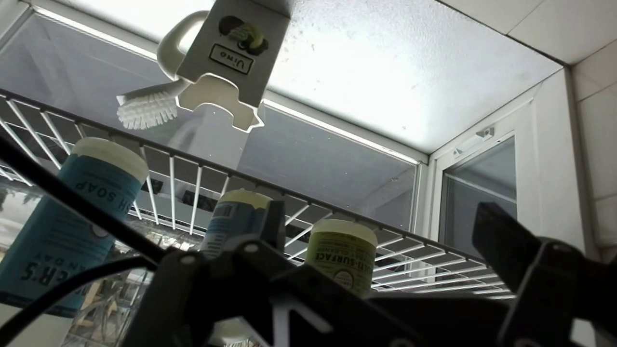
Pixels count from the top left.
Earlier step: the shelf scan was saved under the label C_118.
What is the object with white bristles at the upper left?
Brush
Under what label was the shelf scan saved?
The shelf scan was saved under the label C_118.
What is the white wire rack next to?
The white wire rack is next to the window.
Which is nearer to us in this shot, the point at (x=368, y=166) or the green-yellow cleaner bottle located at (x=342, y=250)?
The green-yellow cleaner bottle located at (x=342, y=250).
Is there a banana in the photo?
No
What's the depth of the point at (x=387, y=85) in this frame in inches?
About 25.1in.
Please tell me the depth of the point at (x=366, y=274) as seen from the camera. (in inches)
About 12.8in.
